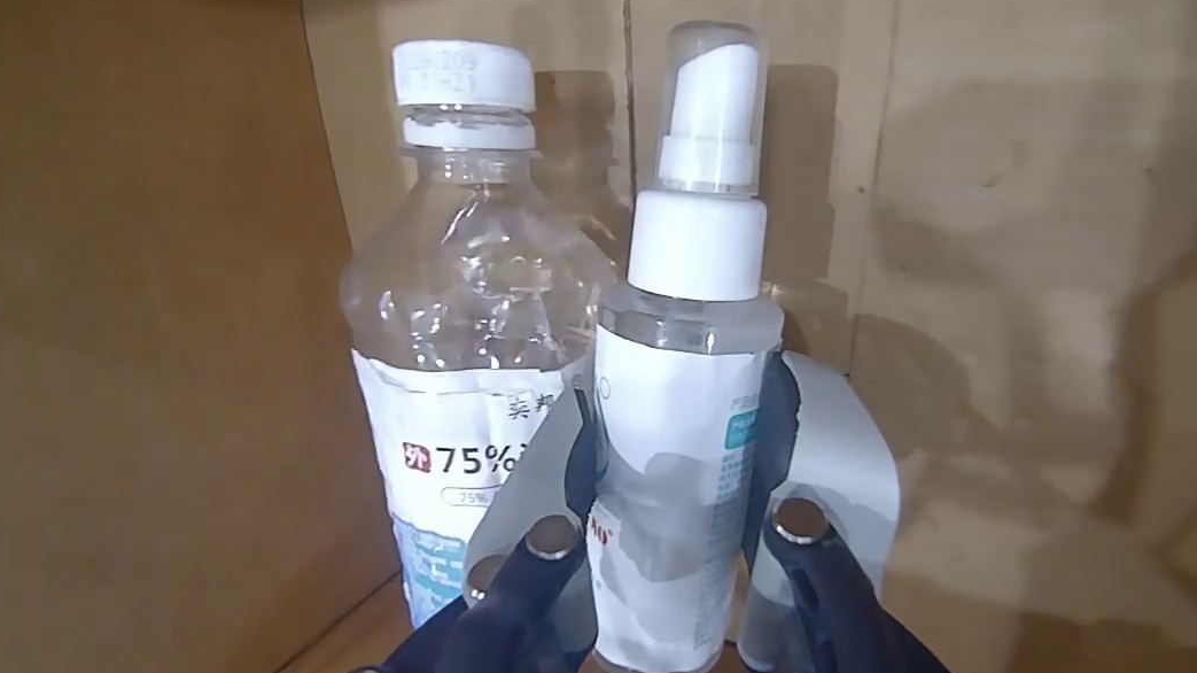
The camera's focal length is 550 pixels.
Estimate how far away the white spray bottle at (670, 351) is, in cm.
10.4
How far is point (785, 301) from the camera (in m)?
0.14
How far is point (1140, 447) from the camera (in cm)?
12.0
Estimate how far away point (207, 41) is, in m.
0.14
